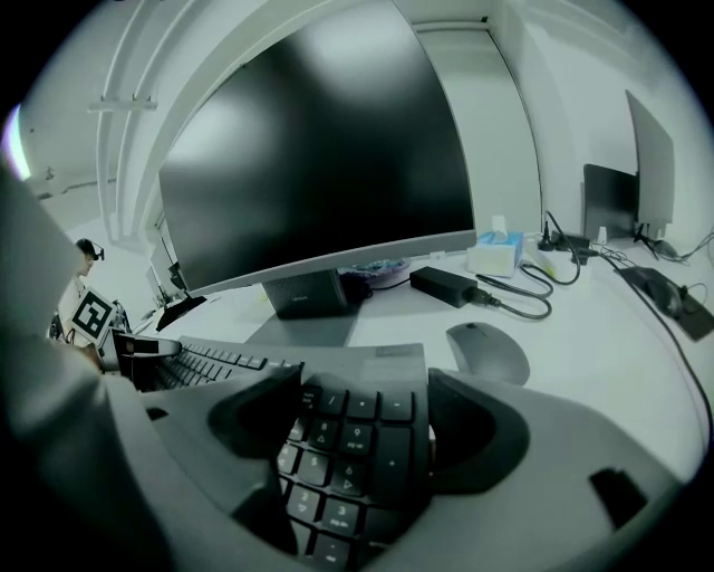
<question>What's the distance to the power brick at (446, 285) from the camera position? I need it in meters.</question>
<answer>0.261m.</answer>
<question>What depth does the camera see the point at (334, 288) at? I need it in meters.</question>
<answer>0.284m.</answer>
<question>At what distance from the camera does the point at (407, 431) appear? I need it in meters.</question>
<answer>0.064m.</answer>
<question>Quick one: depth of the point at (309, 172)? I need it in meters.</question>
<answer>0.148m.</answer>
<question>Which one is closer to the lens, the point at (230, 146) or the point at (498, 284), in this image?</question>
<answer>The point at (230, 146).</answer>
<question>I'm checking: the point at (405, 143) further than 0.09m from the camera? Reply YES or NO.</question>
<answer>YES.</answer>
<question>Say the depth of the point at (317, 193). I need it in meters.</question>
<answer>0.156m.</answer>
